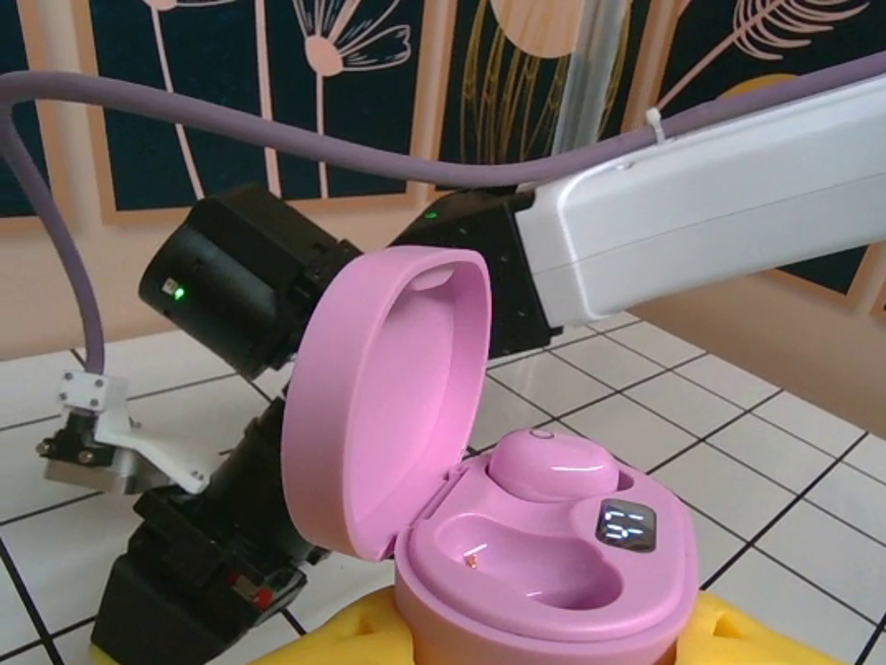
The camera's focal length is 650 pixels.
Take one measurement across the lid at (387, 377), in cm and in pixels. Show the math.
Real size: about 3.9 cm
Edge pixels: (340, 552), (423, 248)
Apparent size = sqrt((423 - 340)^2 + (552 - 248)^2) = 315 px
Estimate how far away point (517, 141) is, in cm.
85.0
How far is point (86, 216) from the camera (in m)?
0.525
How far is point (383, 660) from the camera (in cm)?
7.1
